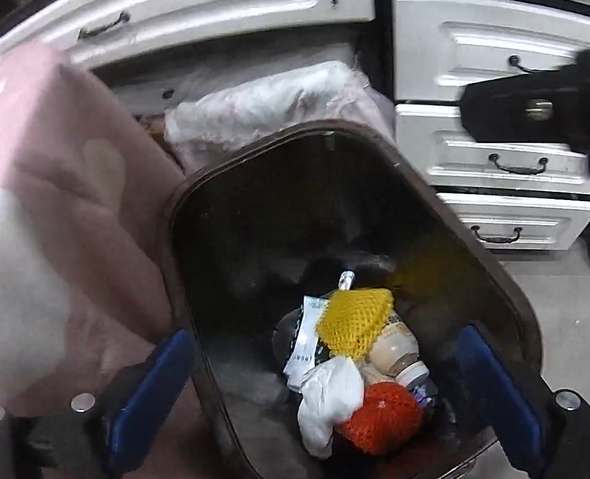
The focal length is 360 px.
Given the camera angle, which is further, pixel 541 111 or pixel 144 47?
pixel 144 47

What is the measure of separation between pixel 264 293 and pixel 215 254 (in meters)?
0.141

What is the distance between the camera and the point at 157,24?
0.433 m

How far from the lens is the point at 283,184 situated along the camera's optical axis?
1.185 ft

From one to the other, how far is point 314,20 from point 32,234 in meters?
0.423

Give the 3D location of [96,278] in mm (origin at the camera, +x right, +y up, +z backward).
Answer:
(-92, -18, -148)

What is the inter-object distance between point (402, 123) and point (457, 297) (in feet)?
1.081

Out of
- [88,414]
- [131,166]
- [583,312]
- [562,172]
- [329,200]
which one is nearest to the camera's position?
[88,414]

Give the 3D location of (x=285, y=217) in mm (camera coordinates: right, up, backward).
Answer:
(-11, 24, -396)

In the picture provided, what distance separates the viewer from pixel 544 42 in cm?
34.6

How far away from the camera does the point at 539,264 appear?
0.725 metres

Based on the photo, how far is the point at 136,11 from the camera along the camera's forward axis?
1.345ft

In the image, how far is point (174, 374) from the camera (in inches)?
3.93

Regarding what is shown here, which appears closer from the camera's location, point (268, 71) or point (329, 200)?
point (329, 200)

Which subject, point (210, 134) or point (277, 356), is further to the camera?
point (210, 134)

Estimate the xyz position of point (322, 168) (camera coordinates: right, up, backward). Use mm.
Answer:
(27, 71, -355)

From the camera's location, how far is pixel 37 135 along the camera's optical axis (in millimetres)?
118

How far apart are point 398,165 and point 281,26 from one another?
11.17 inches

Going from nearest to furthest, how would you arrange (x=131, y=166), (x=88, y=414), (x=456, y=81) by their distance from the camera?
(x=88, y=414)
(x=131, y=166)
(x=456, y=81)

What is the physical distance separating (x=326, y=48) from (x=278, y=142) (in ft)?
0.892

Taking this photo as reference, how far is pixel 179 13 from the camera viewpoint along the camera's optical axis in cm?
41.6

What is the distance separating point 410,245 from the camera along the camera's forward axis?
317mm
